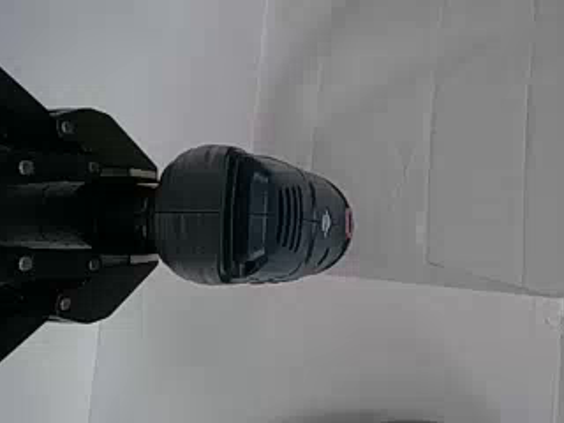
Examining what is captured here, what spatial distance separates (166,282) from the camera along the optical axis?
0.347 metres

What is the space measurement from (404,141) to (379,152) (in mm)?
66

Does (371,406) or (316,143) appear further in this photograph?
(316,143)

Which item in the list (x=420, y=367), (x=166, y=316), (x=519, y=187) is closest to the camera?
(x=420, y=367)

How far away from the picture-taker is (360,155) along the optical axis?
3.001ft

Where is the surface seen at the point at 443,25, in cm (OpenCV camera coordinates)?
(40.2, -46.3, 91.6)

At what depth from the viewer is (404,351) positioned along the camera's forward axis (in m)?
0.320

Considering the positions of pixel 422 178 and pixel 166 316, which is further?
pixel 422 178

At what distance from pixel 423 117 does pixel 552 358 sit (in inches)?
27.93

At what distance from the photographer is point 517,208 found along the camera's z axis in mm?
877

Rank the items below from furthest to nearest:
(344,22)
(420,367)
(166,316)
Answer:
1. (344,22)
2. (166,316)
3. (420,367)

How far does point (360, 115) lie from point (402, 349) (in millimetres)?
702

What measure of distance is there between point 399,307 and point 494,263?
687 mm

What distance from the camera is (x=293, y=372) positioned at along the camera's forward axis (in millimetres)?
329

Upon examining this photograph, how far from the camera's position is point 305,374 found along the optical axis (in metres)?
0.328

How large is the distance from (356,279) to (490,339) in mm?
126

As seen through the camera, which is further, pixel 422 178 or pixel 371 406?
pixel 422 178

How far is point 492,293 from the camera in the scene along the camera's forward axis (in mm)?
316

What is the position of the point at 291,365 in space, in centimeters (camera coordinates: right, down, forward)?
(0.9, 13.4, 32.9)

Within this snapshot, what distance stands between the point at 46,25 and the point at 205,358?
37.49 inches

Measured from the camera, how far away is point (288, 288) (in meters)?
0.335

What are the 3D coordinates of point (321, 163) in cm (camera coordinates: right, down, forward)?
(9.8, -11.7, 92.1)

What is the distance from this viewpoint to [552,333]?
30.7cm
